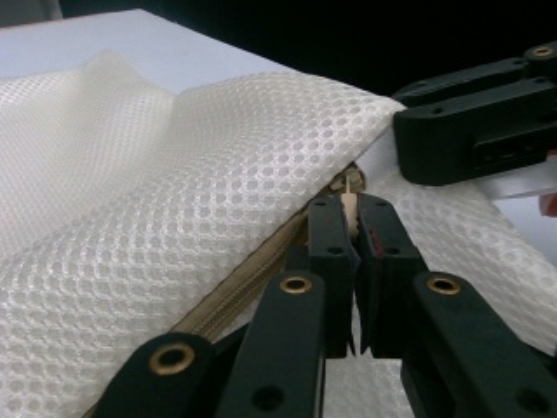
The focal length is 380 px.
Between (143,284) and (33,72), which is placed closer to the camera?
(143,284)

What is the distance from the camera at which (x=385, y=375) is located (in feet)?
0.32

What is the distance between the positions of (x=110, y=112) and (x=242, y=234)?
0.702 feet

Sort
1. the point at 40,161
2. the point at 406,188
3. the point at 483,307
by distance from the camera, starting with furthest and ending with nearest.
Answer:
the point at 40,161 > the point at 406,188 > the point at 483,307

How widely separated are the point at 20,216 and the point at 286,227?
153 mm

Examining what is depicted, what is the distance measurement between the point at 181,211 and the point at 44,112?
218 mm

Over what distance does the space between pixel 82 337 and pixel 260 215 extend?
50 mm

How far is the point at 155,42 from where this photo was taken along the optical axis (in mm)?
382

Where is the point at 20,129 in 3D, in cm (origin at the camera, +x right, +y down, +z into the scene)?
(-15.7, -4.9, 24.4)

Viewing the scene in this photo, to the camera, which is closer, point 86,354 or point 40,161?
point 86,354

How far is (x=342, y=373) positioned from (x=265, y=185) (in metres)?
0.06

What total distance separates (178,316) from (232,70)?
294mm

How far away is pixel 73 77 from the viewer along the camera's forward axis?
29.3 cm

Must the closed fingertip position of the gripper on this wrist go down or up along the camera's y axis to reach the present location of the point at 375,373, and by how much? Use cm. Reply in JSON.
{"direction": "down", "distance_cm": 3.7}

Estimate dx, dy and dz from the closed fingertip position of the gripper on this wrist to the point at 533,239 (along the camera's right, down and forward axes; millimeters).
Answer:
(132, 10, 99)

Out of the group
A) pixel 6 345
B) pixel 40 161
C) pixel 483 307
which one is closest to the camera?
pixel 483 307

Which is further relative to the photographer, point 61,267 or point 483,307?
point 61,267

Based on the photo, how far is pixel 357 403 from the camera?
0.10 m

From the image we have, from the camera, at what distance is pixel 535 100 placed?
0.09 m

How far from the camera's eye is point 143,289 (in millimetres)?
93

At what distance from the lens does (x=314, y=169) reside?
0.333ft

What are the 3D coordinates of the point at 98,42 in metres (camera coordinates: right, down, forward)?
(-0.170, -0.158, 0.371)

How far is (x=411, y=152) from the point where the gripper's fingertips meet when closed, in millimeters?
31

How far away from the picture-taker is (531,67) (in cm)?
10.0

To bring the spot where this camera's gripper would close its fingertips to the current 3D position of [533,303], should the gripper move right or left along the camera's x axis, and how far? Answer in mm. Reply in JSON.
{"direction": "right", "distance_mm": 43}

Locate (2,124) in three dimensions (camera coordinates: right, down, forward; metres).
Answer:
(-0.169, -0.052, 0.246)

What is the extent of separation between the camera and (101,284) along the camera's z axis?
0.09 m
